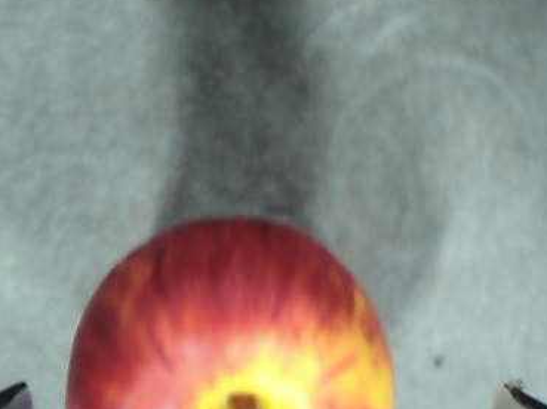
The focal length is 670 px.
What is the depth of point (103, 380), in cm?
13.7
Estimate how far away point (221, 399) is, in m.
0.138
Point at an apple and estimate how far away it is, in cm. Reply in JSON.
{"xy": [231, 399], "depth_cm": 14.0}
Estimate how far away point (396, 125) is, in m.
0.178
